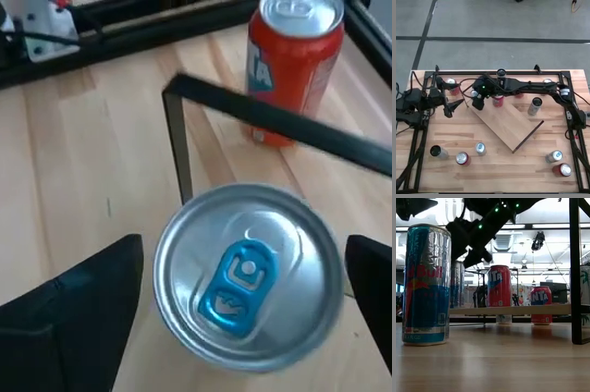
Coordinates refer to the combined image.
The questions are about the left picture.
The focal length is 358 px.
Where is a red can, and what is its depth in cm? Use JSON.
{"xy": [293, 66], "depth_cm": 23.7}
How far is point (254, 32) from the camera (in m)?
0.240
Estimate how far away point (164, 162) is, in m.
0.323
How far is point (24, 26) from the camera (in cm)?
36.9
